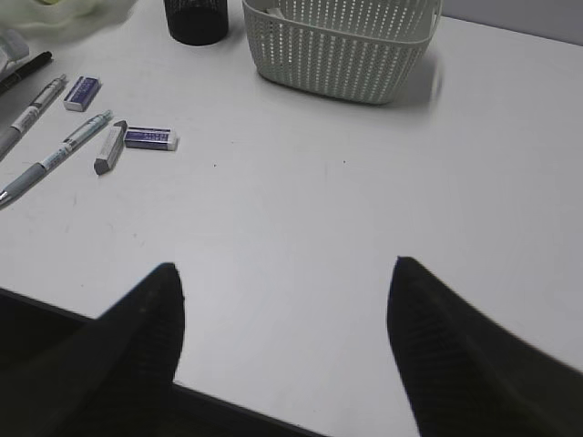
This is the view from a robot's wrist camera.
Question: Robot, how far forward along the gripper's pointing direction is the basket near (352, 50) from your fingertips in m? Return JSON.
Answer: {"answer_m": 0.372}

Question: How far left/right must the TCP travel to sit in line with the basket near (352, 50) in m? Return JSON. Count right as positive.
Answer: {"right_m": 0.071}

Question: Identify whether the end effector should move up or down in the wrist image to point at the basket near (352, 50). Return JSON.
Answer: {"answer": "up"}

